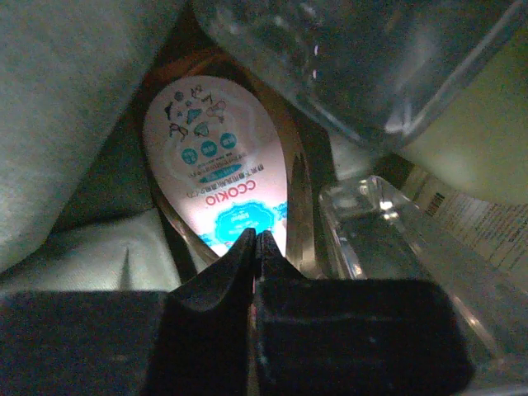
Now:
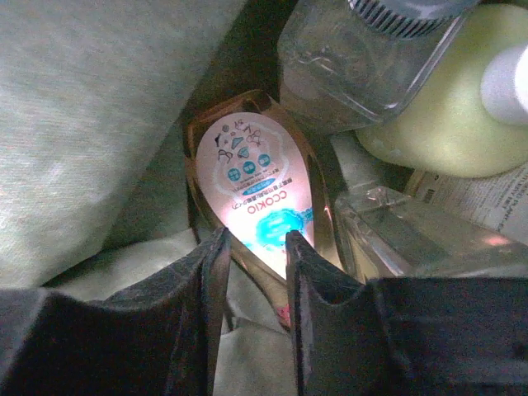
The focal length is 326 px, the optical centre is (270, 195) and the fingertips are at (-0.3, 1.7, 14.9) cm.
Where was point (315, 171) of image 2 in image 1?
[296, 154]
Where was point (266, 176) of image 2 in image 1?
[230, 160]
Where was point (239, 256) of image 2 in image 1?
[196, 251]
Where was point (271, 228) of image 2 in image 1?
[234, 223]
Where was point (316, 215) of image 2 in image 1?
[291, 211]
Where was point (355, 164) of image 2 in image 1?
[349, 146]
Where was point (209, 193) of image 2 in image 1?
[159, 176]
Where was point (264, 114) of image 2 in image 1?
[232, 79]
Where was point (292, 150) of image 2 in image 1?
[266, 129]
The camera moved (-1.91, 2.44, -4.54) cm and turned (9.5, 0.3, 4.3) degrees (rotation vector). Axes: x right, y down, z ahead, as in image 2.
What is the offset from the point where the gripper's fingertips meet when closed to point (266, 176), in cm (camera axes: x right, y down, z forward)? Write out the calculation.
In image 1: (230, 160)
Lens distortion: small
Corrected for the turn = (230, 160) rotated by (-9.5, -0.3, -4.3) degrees = (228, 217)
Parallax in y = 217 - 176 = 41 px
Pixels from centre = 217 - 195 = 22 px
Depth = (focal length · move down - pixels from centre · move ahead) / parallax = (326 · 2.44 - 22 · (-4.54)) / 41 = (795.44 - (-99.88)) / 41 = 895.32 / 41 = 21.8 cm
Right of the camera = (x - centre x) · depth / focal length = (266 - 270) · 21.8 / 326 = -0.3 cm
Down from the camera = (y - centre y) · depth / focal length = (176 - 195) · 21.8 / 326 = -1.3 cm
From the fingertips = (right, down, depth) - fingertips = (-0.3, -1.3, 21.8) - (-0.3, 1.7, 14.9) = (0.0, -3.0, 6.9) cm
Between the fingers? no
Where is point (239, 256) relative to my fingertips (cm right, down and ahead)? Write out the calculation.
In image 1: (196, 251)
Lens distortion: small
Corrected for the turn = (196, 251) rotated by (-9.5, -0.3, -4.3) degrees = (198, 315)
Parallax in y = 315 - 256 = 59 px
Pixels from centre = 315 - 195 = 120 px
Depth = (focal length · move down - pixels from centre · move ahead) / parallax = (326 · 2.44 - 120 · (-4.54)) / 59 = (795.44 - (-544.8)) / 59 = 1340.24 / 59 = 22.7 cm
Right of the camera = (x - centre x) · depth / focal length = (239 - 270) · 22.7 / 326 = -2.2 cm
Down from the camera = (y - centre y) · depth / focal length = (256 - 195) · 22.7 / 326 = 4.2 cm
From the fingertips = (right, down, depth) - fingertips = (-2.2, 4.2, 22.7) - (-0.3, 1.7, 14.9) = (-1.9, 2.5, 7.8) cm
Between the fingers? no
